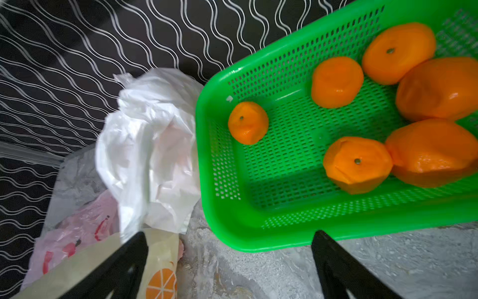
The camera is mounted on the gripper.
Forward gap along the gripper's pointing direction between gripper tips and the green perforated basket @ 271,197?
16.1 cm.

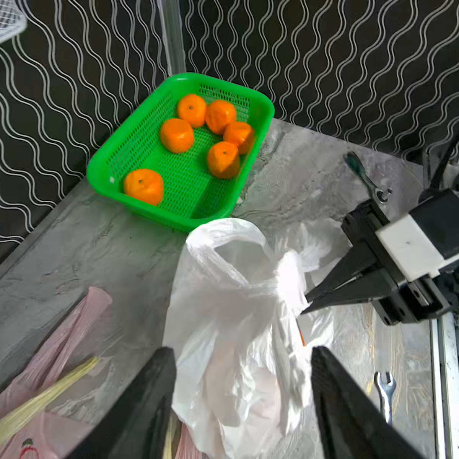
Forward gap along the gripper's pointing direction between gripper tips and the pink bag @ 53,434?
11.5 cm.

